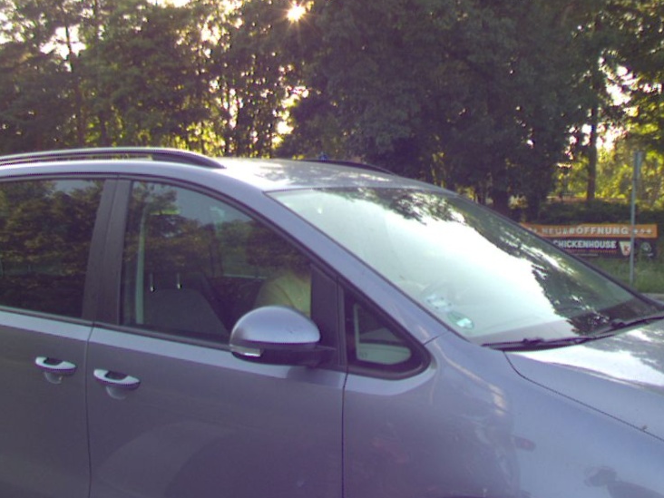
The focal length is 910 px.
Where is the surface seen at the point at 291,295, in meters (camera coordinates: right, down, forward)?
(-0.19, 0.21, 4.26)

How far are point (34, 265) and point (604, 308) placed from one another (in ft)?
7.08

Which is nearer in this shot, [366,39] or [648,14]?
[366,39]

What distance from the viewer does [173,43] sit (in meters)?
52.1

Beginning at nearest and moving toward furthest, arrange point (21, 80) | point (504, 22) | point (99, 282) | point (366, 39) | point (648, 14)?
point (99, 282) → point (504, 22) → point (366, 39) → point (648, 14) → point (21, 80)

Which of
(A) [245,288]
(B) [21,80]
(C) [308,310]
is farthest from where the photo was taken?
(B) [21,80]

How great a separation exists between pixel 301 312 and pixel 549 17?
23538 mm

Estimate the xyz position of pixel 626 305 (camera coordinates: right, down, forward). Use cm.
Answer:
(111, 21, 349)

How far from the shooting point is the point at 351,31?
23502 millimetres

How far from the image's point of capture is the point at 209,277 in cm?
431

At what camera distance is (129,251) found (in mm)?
3751

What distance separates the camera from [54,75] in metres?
53.0

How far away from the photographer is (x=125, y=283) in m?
3.85

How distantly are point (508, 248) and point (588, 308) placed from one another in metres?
0.79

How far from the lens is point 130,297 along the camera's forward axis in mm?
3833

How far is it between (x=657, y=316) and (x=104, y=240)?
82.7 inches

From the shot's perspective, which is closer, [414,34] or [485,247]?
[485,247]

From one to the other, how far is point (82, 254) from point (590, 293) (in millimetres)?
1997

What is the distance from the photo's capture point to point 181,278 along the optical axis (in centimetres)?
419

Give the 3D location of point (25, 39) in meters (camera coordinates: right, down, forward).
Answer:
(-18.29, -12.18, 52.92)

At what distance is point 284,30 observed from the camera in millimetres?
26155

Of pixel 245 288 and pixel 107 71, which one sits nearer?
pixel 245 288

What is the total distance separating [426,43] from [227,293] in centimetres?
2154
